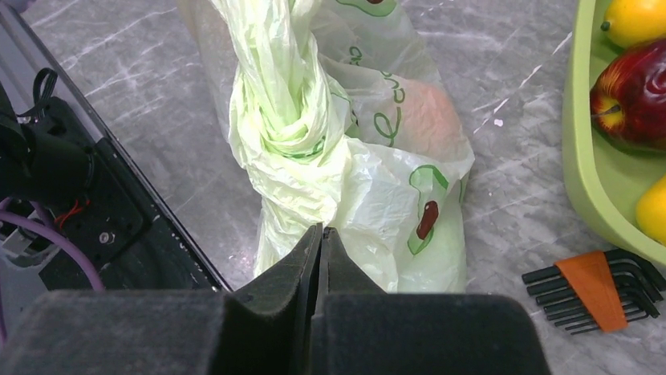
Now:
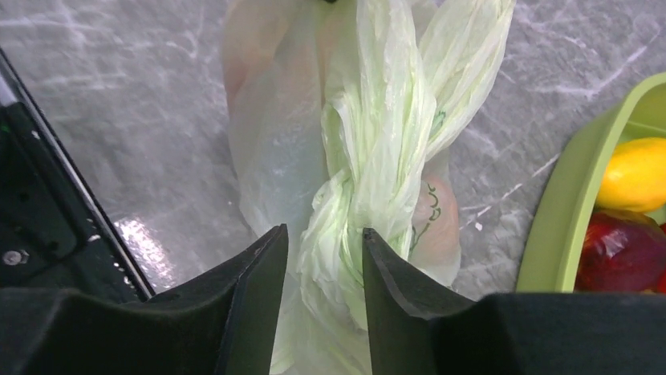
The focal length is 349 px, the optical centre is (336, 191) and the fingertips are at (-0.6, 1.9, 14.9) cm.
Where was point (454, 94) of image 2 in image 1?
out of view
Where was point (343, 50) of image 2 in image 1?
out of view
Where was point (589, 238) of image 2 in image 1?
[620, 74]
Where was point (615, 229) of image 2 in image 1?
[652, 50]
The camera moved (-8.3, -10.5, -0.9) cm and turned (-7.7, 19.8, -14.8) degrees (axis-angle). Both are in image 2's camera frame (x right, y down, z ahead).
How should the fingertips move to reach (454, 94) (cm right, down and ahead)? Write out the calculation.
In image 1: out of view, so can't triangulate
Depth by eye ≈ 15.8 cm
Right of the camera = (x - centre x) · depth / focal length = (454 - 336) · 15.8 / 349 = 5.3 cm
Down from the camera = (y - centre y) · depth / focal length = (94 - 191) · 15.8 / 349 = -4.4 cm
Offset = (right, down, depth) - fingertips = (5.3, -4.4, 15.8) - (-0.6, 1.9, 14.9) = (5.9, -6.3, 0.9) cm
Between the fingers? no
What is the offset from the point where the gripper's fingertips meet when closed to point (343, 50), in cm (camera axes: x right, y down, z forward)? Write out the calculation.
In image 1: out of view, so can't triangulate
Depth by eye ≈ 14.5 cm
Right of the camera = (x - centre x) · depth / focal length = (343 - 336) · 14.5 / 349 = 0.3 cm
Down from the camera = (y - centre y) · depth / focal length = (50 - 191) · 14.5 / 349 = -5.9 cm
Offset = (right, down, depth) - fingertips = (0.3, -5.9, 14.5) - (-0.6, 1.9, 14.9) = (0.9, -7.8, -0.4) cm
Between the fingers? no
